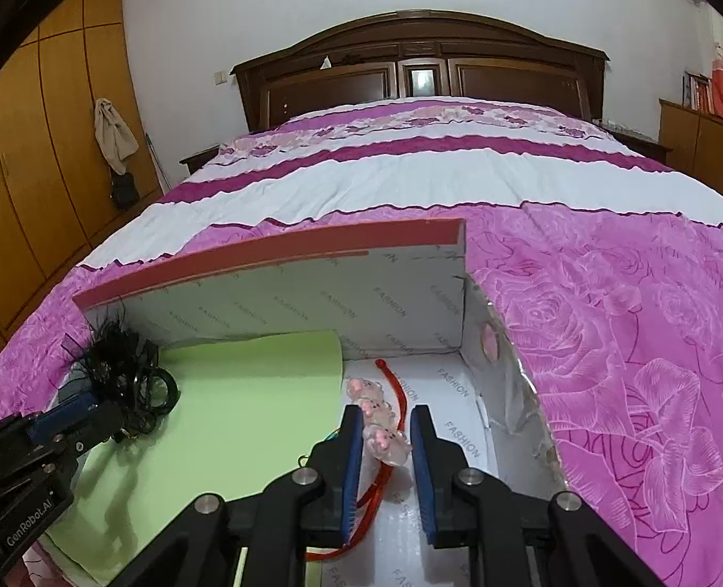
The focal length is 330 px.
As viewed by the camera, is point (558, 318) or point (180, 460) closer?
point (180, 460)

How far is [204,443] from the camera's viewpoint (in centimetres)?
15.5

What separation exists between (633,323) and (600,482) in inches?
4.57

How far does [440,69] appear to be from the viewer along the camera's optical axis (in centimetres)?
129.6

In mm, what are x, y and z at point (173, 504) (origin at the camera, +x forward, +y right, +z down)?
(125, -104, 107)

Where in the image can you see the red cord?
(378, 489)

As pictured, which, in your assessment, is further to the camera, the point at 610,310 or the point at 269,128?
the point at 269,128

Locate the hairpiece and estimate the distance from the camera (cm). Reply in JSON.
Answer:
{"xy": [119, 367], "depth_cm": 15.9}

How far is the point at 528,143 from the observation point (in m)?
0.634

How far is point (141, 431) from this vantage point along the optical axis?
162 mm

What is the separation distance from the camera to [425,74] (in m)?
1.326

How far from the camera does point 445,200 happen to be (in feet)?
1.191

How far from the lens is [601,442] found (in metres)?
0.106

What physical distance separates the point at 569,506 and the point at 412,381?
0.114m

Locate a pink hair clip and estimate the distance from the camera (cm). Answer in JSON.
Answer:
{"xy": [380, 432], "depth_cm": 11.2}

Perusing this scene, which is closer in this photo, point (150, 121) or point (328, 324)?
point (328, 324)

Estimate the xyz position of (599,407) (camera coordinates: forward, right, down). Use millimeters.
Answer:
(119, 115, 52)

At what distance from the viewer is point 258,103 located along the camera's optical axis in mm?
1581

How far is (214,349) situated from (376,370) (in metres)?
0.103
